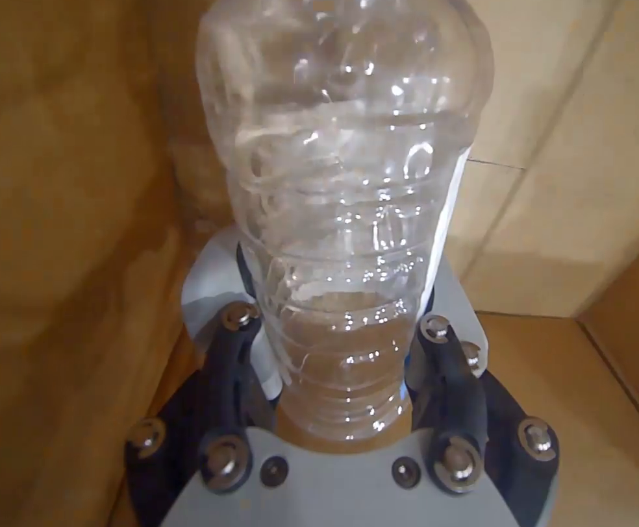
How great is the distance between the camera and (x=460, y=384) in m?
0.074

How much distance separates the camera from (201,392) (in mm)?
77

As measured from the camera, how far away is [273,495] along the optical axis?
0.056 m

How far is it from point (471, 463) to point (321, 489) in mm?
28

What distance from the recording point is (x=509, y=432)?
2.63 inches

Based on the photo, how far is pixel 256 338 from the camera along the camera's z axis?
0.093 meters

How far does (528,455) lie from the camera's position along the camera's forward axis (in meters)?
0.062

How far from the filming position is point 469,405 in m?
0.069

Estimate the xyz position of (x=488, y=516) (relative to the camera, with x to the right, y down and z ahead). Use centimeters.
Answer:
(2.9, 4.4, 5.1)

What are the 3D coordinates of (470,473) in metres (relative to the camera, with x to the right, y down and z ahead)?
(0.028, 0.039, 0.055)

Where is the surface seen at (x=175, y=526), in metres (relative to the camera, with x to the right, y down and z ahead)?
(-0.025, 0.046, 0.054)

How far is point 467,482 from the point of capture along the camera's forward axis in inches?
2.12

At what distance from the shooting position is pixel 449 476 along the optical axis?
54 mm
